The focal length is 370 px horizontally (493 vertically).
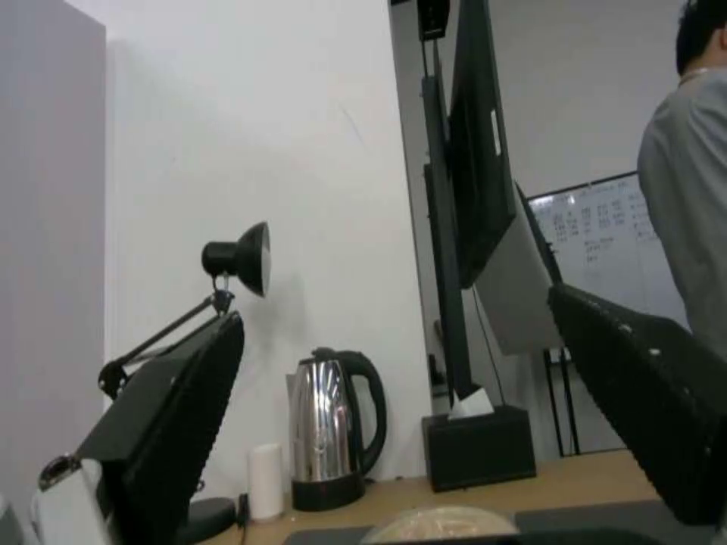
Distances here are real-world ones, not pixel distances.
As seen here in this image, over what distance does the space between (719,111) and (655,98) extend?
2318 millimetres

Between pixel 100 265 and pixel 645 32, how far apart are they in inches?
149.78

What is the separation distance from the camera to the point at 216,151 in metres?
1.009

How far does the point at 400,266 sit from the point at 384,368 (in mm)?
185

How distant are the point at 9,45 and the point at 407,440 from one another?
1175 mm

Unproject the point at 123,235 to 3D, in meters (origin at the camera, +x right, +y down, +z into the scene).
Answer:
(-0.687, -0.093, 1.036)

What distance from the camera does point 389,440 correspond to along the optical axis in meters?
0.841

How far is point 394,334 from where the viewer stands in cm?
86.6

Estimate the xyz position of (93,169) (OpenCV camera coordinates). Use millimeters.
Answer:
(-768, -235, 1027)

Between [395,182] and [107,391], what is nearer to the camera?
[107,391]

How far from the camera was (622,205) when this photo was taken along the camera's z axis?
2482mm

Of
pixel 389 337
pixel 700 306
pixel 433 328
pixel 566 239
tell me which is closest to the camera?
pixel 389 337

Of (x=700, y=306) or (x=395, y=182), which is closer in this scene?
(x=395, y=182)

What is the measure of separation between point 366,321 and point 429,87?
0.547m

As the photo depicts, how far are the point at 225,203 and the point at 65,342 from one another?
0.461 m

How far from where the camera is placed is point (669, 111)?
1108 mm

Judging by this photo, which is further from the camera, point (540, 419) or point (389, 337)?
point (540, 419)

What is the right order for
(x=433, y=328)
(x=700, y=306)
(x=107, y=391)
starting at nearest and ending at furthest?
(x=107, y=391) < (x=700, y=306) < (x=433, y=328)

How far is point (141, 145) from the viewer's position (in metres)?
1.060

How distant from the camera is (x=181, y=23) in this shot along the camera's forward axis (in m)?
1.075

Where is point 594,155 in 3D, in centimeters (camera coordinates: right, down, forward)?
(183.8, -73.4, 286.5)

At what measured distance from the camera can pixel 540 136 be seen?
3004mm

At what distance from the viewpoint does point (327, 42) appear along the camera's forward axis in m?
0.979
